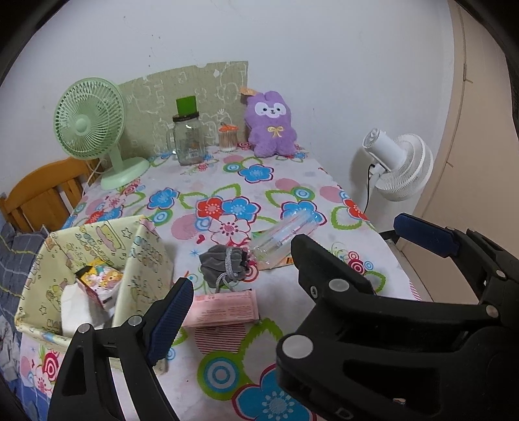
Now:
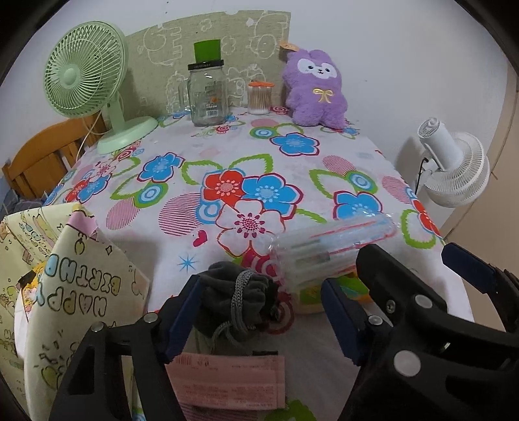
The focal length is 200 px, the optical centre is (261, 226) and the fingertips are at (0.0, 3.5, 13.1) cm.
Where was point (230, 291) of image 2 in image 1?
[223, 257]
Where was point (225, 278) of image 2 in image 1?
[219, 251]
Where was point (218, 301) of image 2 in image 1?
[217, 263]
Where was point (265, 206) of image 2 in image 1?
[237, 217]
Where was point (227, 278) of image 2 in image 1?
[220, 251]
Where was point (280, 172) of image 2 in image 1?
[245, 195]
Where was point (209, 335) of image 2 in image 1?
[213, 283]
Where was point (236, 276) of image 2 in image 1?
[226, 249]
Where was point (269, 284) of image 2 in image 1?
[243, 252]
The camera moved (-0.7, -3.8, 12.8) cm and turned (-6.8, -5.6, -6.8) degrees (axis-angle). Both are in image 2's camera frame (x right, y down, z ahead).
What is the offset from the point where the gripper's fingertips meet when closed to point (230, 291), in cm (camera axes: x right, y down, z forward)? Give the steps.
Match in image 1: (223, 257)
Lens distortion: small
With the camera's turn undone = (223, 257) rotated by (6.8, 5.6, 6.8) degrees = (241, 229)
Shift in y = 229 - 291 = -62 px
Pixels from centre = 229 - 226 = 3 px
Depth = (focal length * move down - pixels from centre * move ahead) / shift = (200 * (-3.8) - 3 * 12.8) / (-62) = (-760 - 38.4) / (-62) = -798.4 / (-62) = 12.9 cm
Right of the camera: about -2.1 cm
Down from the camera: about 4.4 cm
From the fingertips = (right, down, depth) - fingertips = (-2.1, 4.4, 12.9) - (0.0, 3.5, 13.1) = (-2.1, 0.9, -0.2) cm
If I closed now, would that point be between the fingertips? maybe
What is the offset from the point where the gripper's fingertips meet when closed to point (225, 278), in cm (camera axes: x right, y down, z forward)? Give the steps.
Match in image 1: (219, 251)
Lens distortion: small
With the camera's turn undone = (219, 251) rotated by (6.8, 5.6, 6.8) degrees = (238, 223)
Shift in y = 223 - 278 = -55 px
Pixels from centre = 223 - 226 = -3 px
Depth = (focal length * move down - pixels from centre * move ahead) / shift = (200 * (-3.8) - (-3) * 12.8) / (-55) = (-760 - (-38.4)) / (-55) = -721.6 / (-55) = 13.1 cm
Right of the camera = (x - centre x) * depth / focal length = (225 - 261) * 13.1 / 200 = -2.4 cm
Down from the camera = (y - centre y) * depth / focal length = (278 - 226) * 13.1 / 200 = 3.4 cm
From the fingertips = (right, down, depth) - fingertips = (-2.4, 3.4, 13.1) - (0.0, 3.5, 13.1) = (-2.4, -0.1, 0.0) cm
If I closed now, would that point be between the fingertips? maybe
